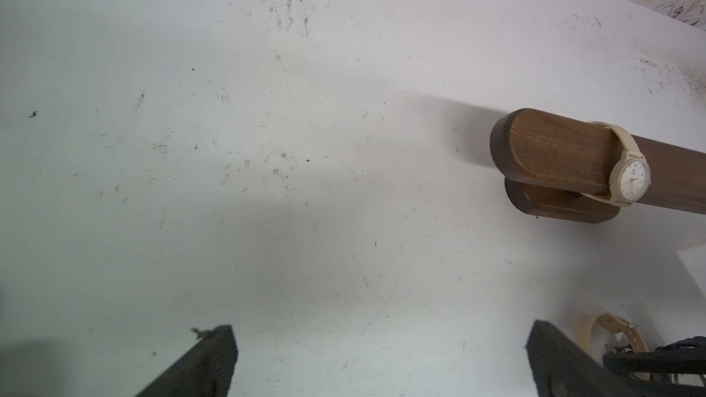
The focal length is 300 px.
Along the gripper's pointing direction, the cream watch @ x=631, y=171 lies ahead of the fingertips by 5 inches.
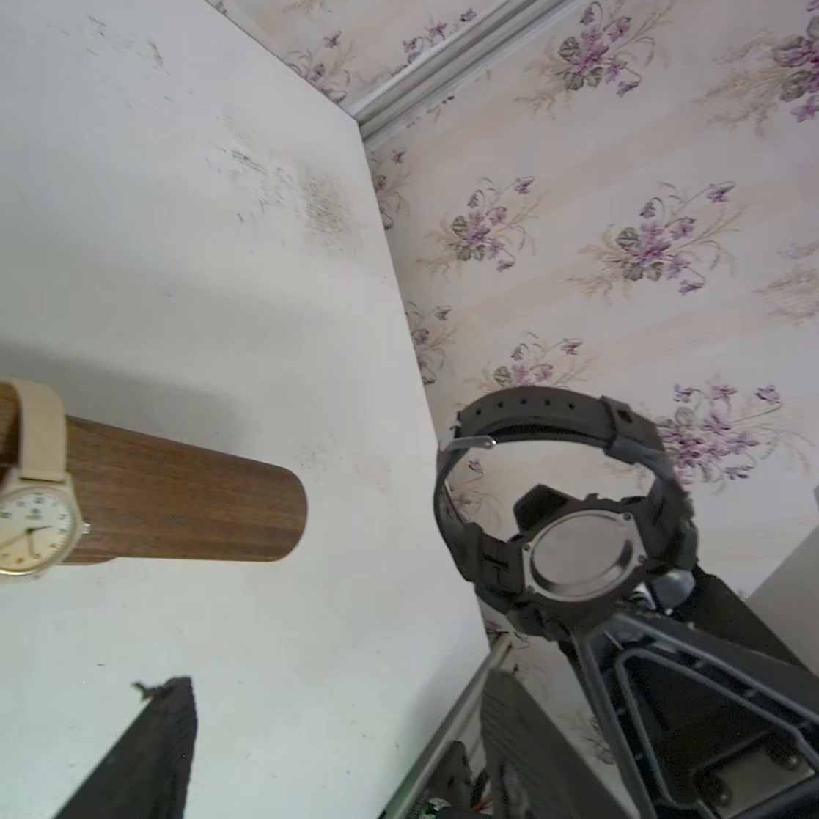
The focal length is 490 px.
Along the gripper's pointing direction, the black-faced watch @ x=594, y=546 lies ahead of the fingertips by 3 inches.
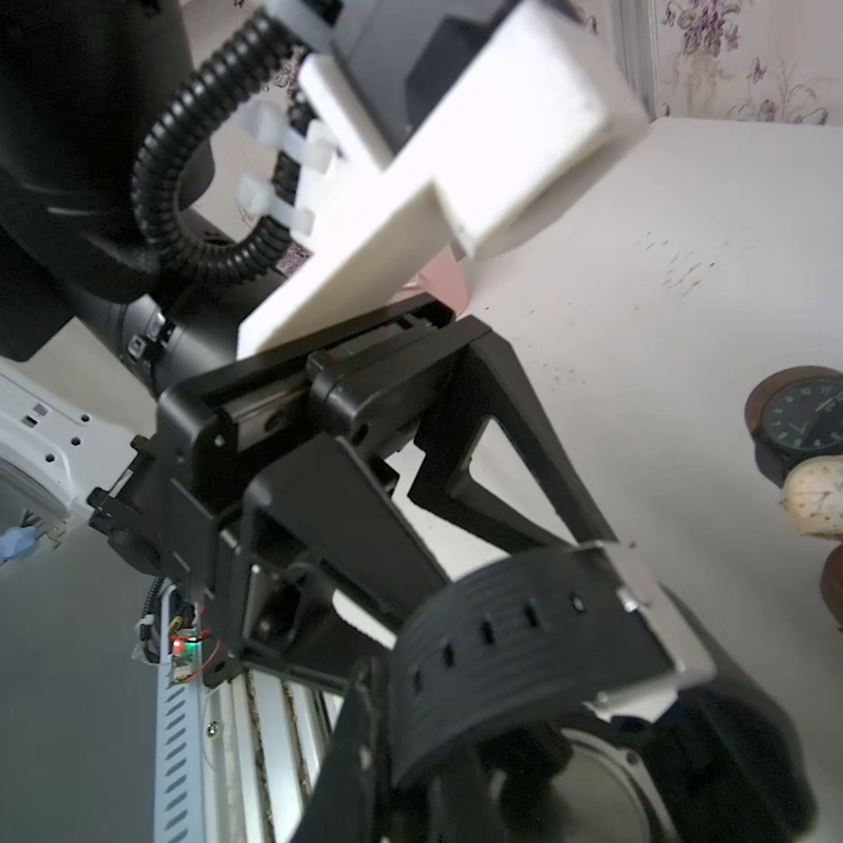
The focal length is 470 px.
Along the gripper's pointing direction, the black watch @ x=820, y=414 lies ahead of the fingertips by 6 inches.
